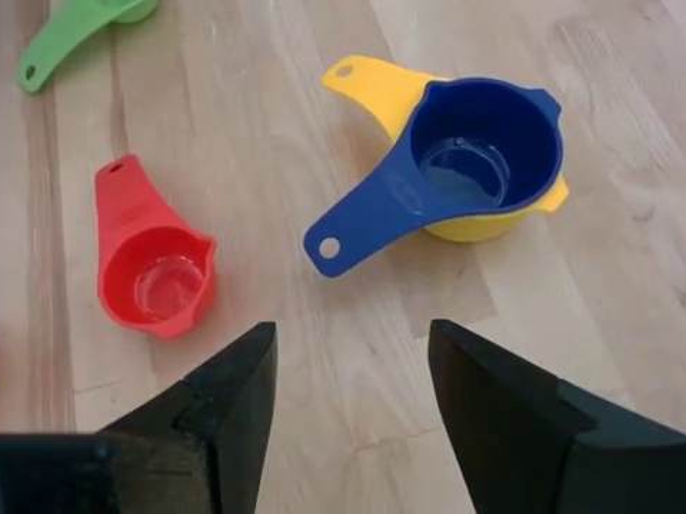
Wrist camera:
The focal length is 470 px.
viewer distance to the dark blue cup near (462, 157): 0.261 meters
the dark blue cup near (462, 157) above/below tool axis (wrist cam): up by 0.018 meters
the dark blue cup near (462, 157) left/right of gripper: right
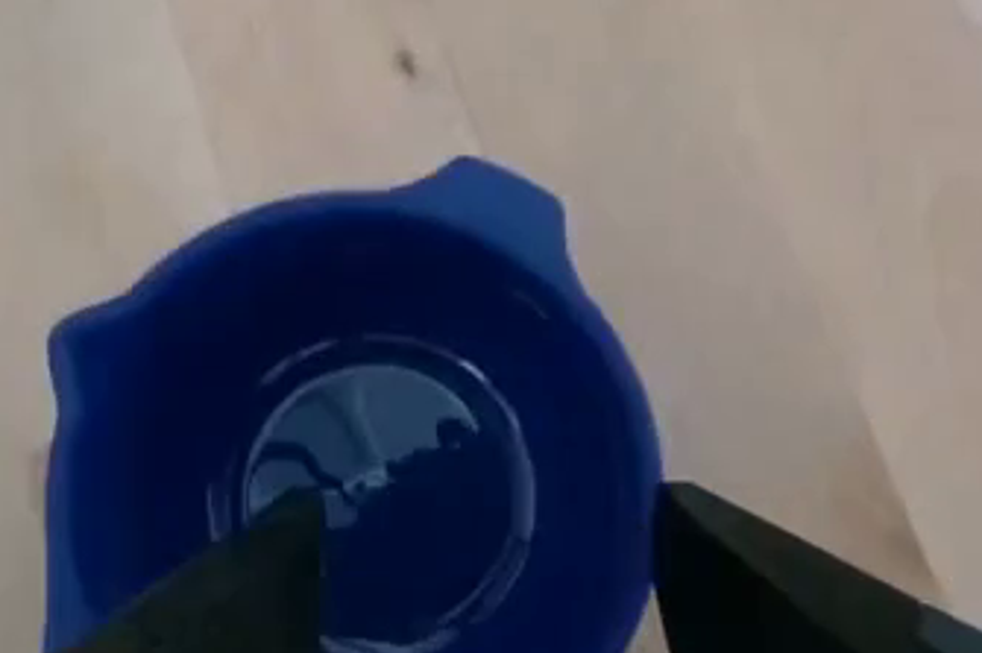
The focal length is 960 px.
viewer distance to the dark blue measuring cup near (364, 487): 0.146 meters
the dark blue measuring cup near (364, 487) left/right of gripper: left
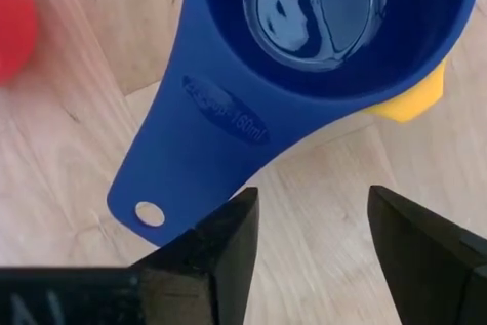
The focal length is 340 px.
viewer distance to the blue cup near (309, 17): 0.109 meters
